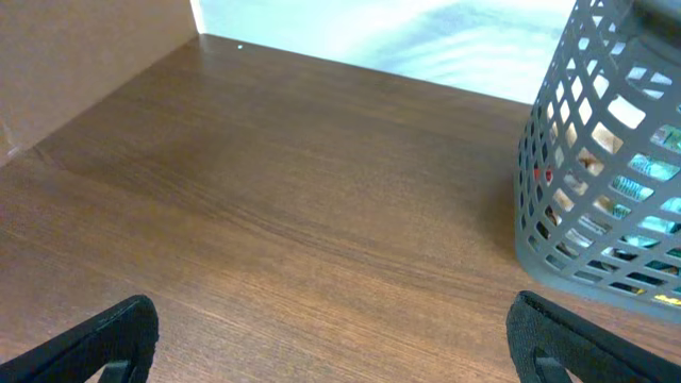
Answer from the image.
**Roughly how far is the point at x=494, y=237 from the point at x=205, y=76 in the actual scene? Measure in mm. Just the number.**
542

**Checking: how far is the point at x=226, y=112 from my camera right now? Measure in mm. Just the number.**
550

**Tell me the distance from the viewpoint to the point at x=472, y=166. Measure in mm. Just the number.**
494

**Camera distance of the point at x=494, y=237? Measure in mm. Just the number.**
411

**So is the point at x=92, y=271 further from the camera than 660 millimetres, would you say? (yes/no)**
no

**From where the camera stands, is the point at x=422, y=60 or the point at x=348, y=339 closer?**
point at x=348, y=339

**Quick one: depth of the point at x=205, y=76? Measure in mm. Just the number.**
618

